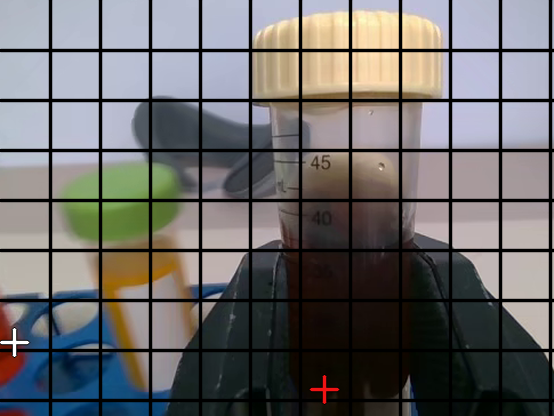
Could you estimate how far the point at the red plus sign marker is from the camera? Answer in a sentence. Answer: The camera is 78 millimetres from the point at the red plus sign marker.
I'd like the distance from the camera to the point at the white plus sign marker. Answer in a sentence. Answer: The point at the white plus sign marker sits about 171 millimetres away.
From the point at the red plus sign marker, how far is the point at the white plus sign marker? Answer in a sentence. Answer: They're about 143 millimetres apart.
